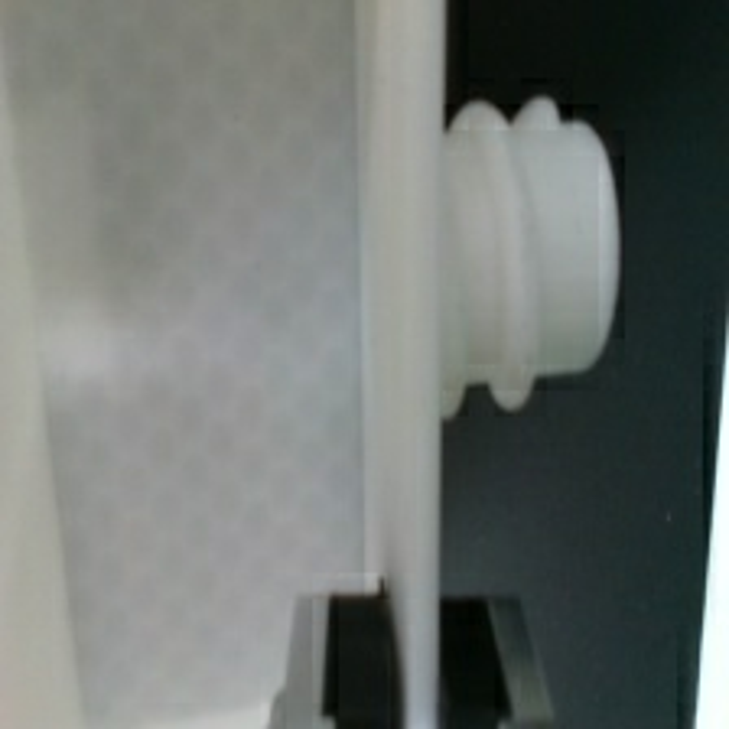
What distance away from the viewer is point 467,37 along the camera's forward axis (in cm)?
10.0

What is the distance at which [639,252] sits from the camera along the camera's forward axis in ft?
0.373

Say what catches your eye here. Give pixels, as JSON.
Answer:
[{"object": "ribbed white knob", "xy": [538, 255]}, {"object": "thin white wall", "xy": [398, 327]}]

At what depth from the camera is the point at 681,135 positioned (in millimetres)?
111

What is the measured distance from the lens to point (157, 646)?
0.116 metres

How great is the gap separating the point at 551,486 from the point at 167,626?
8.9 centimetres

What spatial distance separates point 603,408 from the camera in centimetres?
11.8

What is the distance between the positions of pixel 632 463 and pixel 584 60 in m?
0.054

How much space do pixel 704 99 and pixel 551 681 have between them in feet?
0.272

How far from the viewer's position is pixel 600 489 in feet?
0.399

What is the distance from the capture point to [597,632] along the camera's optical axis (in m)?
0.128

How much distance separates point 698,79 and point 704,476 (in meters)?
0.054

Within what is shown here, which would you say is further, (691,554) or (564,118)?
(691,554)

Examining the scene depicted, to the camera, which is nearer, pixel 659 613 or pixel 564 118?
pixel 564 118

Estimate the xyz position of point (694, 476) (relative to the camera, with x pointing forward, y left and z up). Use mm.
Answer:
(126, -79, -16)

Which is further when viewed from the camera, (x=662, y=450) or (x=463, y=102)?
(x=662, y=450)

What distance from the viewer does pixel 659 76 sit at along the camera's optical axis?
108 mm

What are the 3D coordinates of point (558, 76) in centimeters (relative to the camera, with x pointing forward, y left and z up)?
(10.5, -3.8, 3.2)
